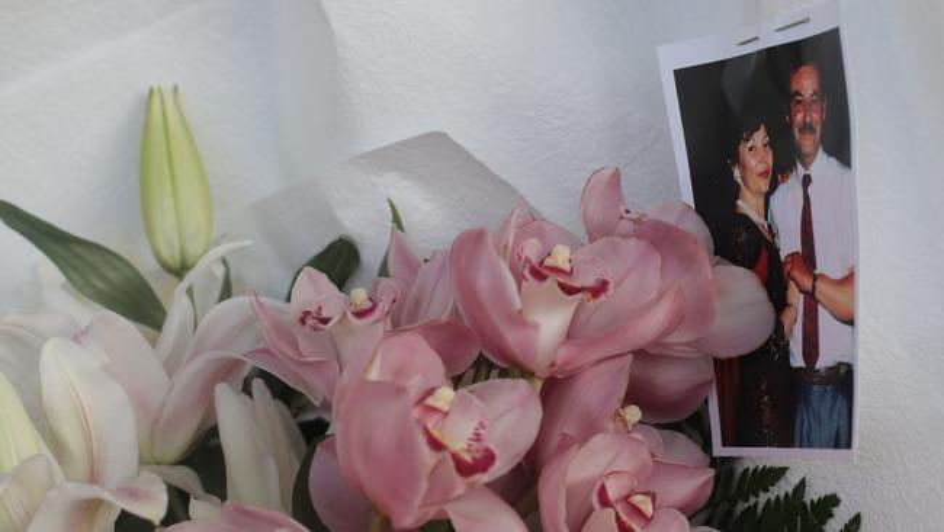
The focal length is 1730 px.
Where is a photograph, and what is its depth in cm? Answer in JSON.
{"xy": [774, 230], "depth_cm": 60.8}
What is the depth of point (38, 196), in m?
0.70
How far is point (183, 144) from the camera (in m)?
0.69
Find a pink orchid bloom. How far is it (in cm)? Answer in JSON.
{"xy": [703, 291], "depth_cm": 58.5}
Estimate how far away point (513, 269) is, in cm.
56.9
